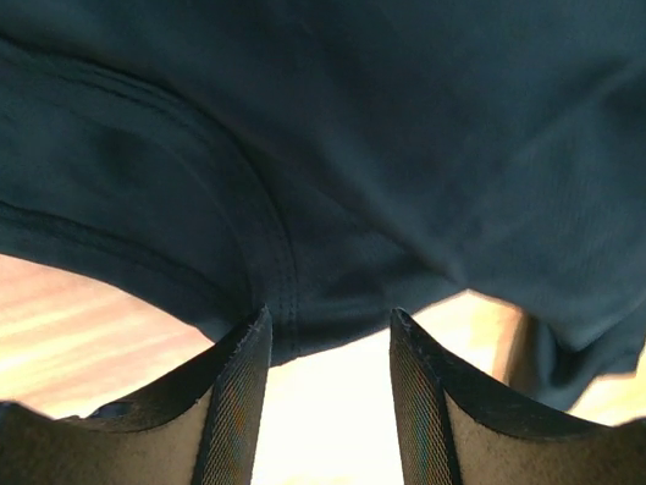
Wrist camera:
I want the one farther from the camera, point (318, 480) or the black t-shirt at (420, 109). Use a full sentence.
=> Of point (318, 480) and the black t-shirt at (420, 109), the one with the larger depth is point (318, 480).
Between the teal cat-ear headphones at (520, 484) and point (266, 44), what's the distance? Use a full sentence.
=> I can't see the teal cat-ear headphones here.
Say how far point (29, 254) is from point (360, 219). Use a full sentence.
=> Point (29, 254) and point (360, 219) are 8.6 cm apart.
